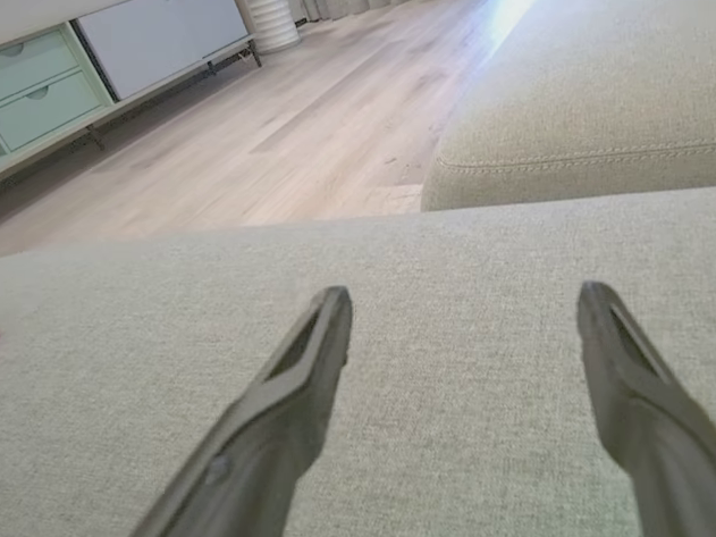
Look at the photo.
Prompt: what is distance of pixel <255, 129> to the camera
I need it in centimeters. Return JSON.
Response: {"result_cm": 208.0}

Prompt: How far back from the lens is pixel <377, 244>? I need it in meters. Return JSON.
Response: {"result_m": 0.326}

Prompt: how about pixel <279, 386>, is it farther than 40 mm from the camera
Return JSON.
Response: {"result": true}

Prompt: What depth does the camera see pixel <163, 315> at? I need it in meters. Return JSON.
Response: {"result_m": 0.327}

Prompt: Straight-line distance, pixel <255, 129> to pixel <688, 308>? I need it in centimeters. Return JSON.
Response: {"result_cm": 201.4}

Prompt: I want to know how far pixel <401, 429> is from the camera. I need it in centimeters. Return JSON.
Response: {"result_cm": 19.3}

